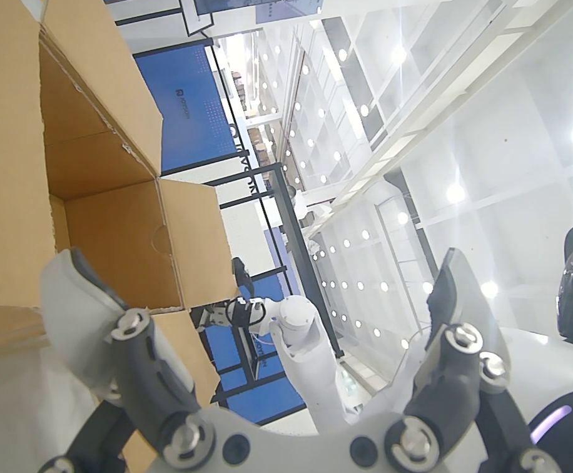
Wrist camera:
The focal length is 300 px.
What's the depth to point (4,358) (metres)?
0.311 m

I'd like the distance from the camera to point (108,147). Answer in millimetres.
405 mm

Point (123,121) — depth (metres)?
0.381 m

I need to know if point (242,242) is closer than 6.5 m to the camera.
Yes

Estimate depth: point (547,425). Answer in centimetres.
28.8 cm

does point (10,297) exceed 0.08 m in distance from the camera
Yes

